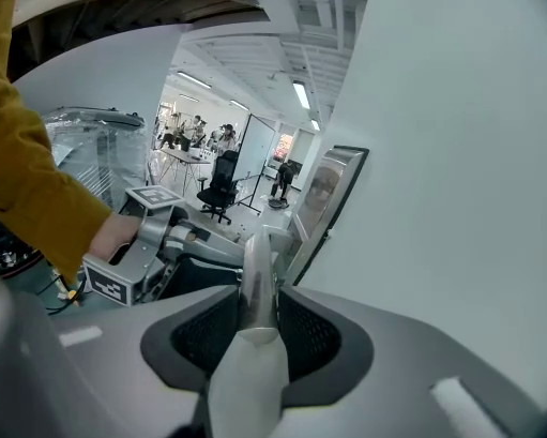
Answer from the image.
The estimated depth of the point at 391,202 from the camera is 95 millimeters.
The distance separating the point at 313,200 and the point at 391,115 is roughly 120 millimeters.
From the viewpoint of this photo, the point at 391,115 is 102 millimeters away.
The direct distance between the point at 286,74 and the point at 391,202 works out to 3262 millimeters.
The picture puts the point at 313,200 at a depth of 193 millimeters.
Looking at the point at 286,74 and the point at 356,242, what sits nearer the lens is the point at 356,242.
